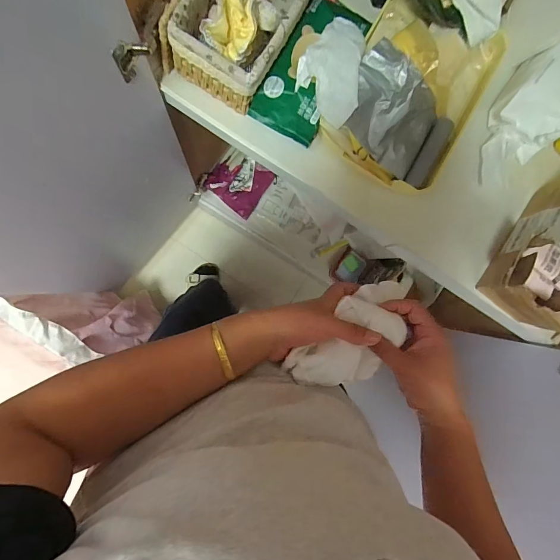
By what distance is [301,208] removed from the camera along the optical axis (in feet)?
3.77

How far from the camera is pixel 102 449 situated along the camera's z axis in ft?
0.89

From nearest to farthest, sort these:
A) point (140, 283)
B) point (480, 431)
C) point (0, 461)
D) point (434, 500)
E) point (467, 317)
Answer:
point (0, 461), point (434, 500), point (480, 431), point (467, 317), point (140, 283)

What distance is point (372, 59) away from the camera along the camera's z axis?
44.9cm

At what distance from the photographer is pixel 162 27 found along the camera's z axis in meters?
0.42

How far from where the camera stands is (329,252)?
3.750 ft

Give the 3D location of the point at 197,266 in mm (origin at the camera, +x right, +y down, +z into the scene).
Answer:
(-289, -49, 1230)

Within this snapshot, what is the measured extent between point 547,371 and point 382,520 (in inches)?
20.97

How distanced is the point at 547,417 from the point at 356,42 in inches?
24.36

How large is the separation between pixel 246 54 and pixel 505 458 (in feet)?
2.48

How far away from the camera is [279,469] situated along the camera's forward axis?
0.650ft

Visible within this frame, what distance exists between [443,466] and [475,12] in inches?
22.98

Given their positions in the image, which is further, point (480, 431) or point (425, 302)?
point (425, 302)

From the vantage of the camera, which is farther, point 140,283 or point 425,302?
point 140,283

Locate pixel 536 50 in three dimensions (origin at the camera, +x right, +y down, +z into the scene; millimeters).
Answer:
(383, -342, 523)

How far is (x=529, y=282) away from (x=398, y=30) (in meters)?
0.44

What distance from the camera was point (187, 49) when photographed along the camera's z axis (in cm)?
42.4

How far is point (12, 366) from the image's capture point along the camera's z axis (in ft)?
2.30

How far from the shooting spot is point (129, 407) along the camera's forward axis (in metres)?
0.28

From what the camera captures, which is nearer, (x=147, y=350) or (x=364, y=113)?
(x=147, y=350)

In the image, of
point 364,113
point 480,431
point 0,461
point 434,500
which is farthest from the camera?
point 480,431

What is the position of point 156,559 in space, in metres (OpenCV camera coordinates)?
(-0.046, 0.105, 0.131)

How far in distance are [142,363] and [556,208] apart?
0.59 metres
